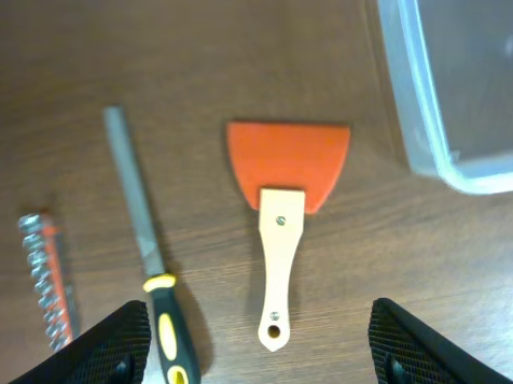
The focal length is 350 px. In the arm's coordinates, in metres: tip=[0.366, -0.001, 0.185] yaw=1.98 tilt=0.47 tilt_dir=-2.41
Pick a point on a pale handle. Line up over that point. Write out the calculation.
Pale handle: at (280, 209)
Where the gripper would land: (296, 236)
Offset right in the image ≈ -0.013 m
Offset up in the image ≈ 0.021 m
Image right, in the arm's axes = (cos(yaw), sin(yaw)) = (cos(1.98), sin(1.98)) = (-0.398, 0.917)
Image up, in the arm's axes = (-sin(yaw), cos(yaw)) = (-0.917, -0.398)
Move = offset right × image right + offset up × image up = -0.013 × (-0.398, 0.917) + 0.021 × (-0.917, -0.398) = (-0.014, -0.020) m
Goal = tip + move = (0.366, -0.001) + (-0.014, -0.020) = (0.352, -0.021) m
Length of the move = √((-0.014)² + (-0.020)²) = 0.024 m
Lined up to begin with (within 0.02 m)? 0.024 ≥ 0.02, so no
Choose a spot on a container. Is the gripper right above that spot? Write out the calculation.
Container: at (496, 62)
Where the gripper would land: (296, 236)
Offset right in the image ≈ 0.146 m
Offset up in the image ≈ 0.134 m
Image right, in the arm's axes = (cos(yaw), sin(yaw)) = (cos(1.98), sin(1.98)) = (-0.398, 0.917)
Image up, in the arm's axes = (-sin(yaw), cos(yaw)) = (-0.917, -0.398)
Move = offset right × image right + offset up × image up = 0.146 × (-0.398, 0.917) + 0.134 × (-0.917, -0.398) = (-0.181, 0.081) m
Goal = tip + move = (0.366, -0.001) + (-0.181, 0.081) = (0.185, 0.080) m
Length of the move = √((-0.181)² + 0.081²) = 0.198 m
Lined up (within 0.02 m)? 0.198 ≥ 0.02, so no
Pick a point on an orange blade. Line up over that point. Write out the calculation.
Orange blade: at (286, 155)
Where the gripper would land: (296, 236)
Offset right in the image ≈ -0.011 m
Offset up in the image ≈ 0.063 m
Image right, in the arm's axes = (cos(yaw), sin(yaw)) = (cos(1.98), sin(1.98)) = (-0.398, 0.917)
Image up, in the arm's axes = (-sin(yaw), cos(yaw)) = (-0.917, -0.398)
Move = offset right × image right + offset up × image up = -0.011 × (-0.398, 0.917) + 0.063 × (-0.917, -0.398) = (-0.053, -0.035) m
Goal = tip + move = (0.366, -0.001) + (-0.053, -0.035) = (0.313, -0.036) m
Length of the move = √((-0.053)² + (-0.035)²) = 0.064 m
Lined up to begin with (within 0.02 m)? 0.064 ≥ 0.02, so no
